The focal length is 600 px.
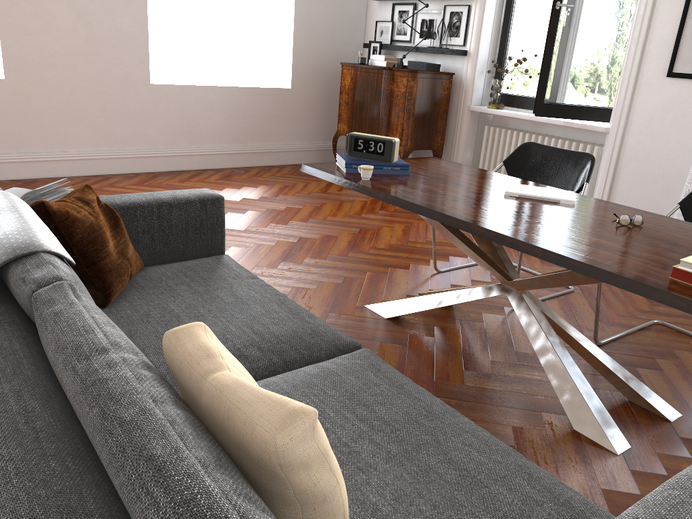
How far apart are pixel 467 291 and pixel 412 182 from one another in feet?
1.99

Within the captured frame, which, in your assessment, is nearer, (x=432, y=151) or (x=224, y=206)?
(x=224, y=206)

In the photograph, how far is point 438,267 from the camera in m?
4.10

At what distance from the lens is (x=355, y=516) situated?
1.32 metres

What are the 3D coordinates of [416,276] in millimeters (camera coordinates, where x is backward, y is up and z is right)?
(-3895, -27, 459)

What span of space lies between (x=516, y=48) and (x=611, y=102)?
4.08 feet

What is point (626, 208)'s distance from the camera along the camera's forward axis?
2801 mm

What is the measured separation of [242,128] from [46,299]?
18.4 ft

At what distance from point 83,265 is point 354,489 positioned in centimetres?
136

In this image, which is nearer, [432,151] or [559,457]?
[559,457]

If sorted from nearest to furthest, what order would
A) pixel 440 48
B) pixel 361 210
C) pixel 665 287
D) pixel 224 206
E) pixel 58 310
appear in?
pixel 58 310, pixel 665 287, pixel 224 206, pixel 361 210, pixel 440 48

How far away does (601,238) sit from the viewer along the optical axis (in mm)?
2272

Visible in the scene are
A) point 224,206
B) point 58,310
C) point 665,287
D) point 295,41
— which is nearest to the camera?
point 58,310

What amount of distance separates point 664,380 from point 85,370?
266 centimetres

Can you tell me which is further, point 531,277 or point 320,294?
point 320,294

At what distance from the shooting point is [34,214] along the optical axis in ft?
6.38

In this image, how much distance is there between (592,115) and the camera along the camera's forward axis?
514 cm

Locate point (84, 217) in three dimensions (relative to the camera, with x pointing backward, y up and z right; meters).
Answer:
(-2.26, 0.21, -0.99)

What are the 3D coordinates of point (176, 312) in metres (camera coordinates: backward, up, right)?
(-2.22, -0.15, -0.63)

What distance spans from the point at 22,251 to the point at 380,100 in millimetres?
5040

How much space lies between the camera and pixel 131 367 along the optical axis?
1.10 metres

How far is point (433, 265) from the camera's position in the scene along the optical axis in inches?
156

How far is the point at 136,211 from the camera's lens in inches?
104
